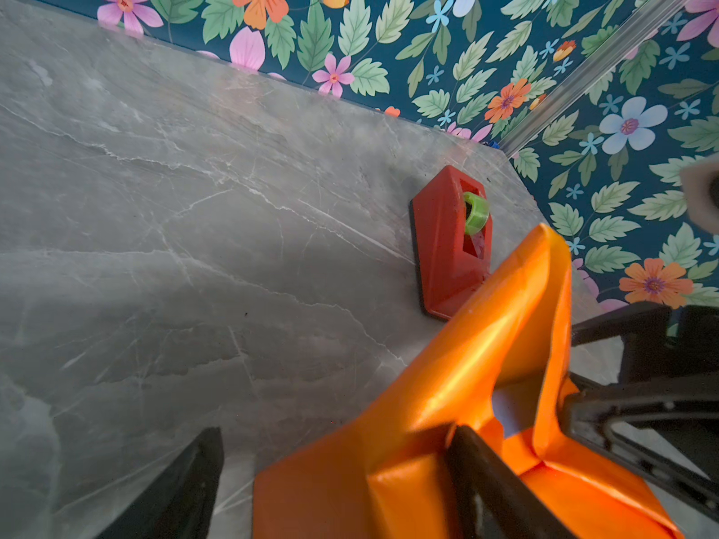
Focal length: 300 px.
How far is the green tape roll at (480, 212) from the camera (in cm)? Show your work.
Physical span ≈ 3.6 cm
Edge pixels: (476, 195), (477, 232)
Apparent span = √((477 − 476)² + (232 − 195)²) = 37 px
Distance from the camera = focal length × physical span / apparent span = 300 × 3.6 / 37 = 29.2 cm
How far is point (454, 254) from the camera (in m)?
0.296
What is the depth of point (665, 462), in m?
0.114
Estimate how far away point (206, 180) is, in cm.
25.7
